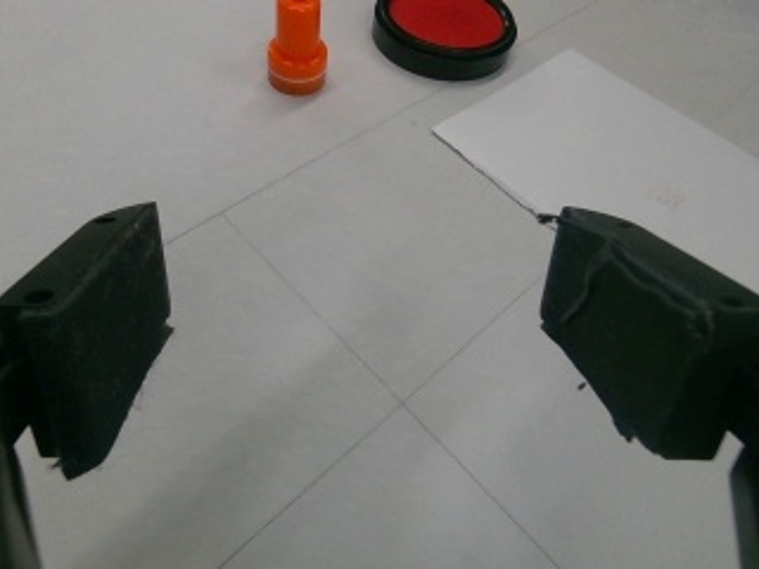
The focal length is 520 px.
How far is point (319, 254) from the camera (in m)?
0.177
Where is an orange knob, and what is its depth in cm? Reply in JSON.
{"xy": [295, 53], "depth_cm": 21.3}
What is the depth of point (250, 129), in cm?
20.9
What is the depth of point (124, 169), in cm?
19.2
